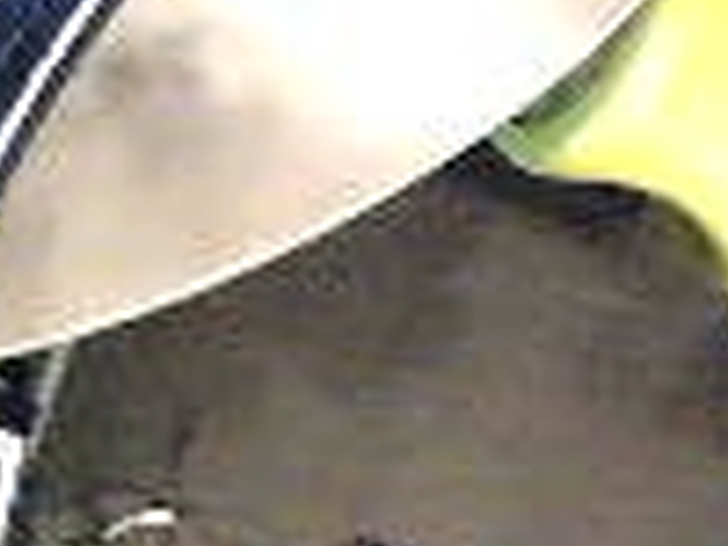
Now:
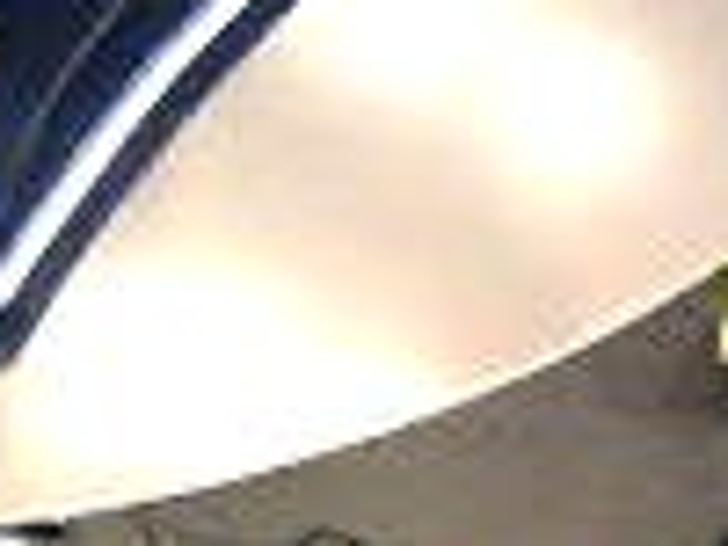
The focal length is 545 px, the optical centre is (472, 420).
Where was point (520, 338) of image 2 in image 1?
[294, 213]
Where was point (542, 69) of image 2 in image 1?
[252, 26]
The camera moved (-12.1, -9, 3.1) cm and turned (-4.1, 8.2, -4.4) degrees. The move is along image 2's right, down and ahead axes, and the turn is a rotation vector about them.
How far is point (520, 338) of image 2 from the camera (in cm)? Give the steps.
Same point in image 1: (294, 213)
Lens distortion: too large to triangulate
Depth by eye ≈ 18.1 cm
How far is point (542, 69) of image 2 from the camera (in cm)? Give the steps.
Same point in image 1: (252, 26)
Lens distortion: too large to triangulate
Depth by eye ≈ 12.9 cm
